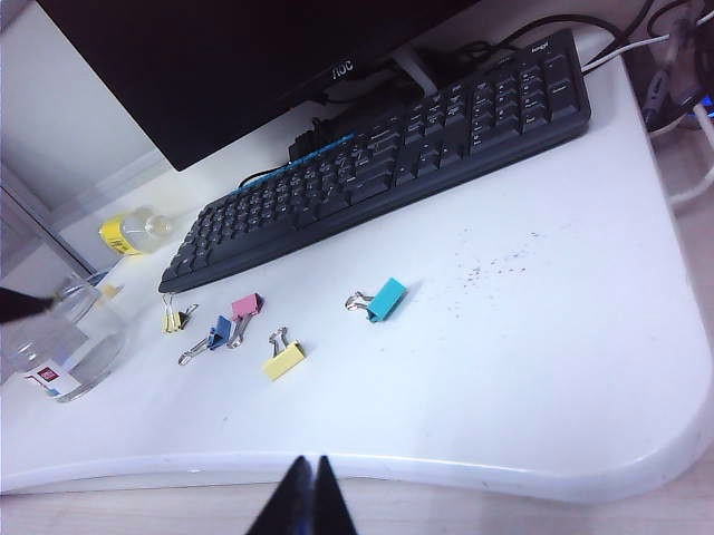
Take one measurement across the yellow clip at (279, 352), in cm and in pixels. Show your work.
True span ≈ 2.7 cm
Endpoints: (262, 365), (295, 341)
Span in the image = √((295 - 262)² + (365 - 341)²) = 41 px
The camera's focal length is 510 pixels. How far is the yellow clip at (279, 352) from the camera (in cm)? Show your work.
Depth = focal length × true span / span in the image = 510 × 2.7 / 41 = 33.6 cm
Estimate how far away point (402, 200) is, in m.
0.39
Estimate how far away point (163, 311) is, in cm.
52.3
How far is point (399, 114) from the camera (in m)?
0.48
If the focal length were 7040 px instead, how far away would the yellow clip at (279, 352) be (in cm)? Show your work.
Depth = focal length × true span / span in the image = 7040 × 2.7 / 41 = 463.6 cm
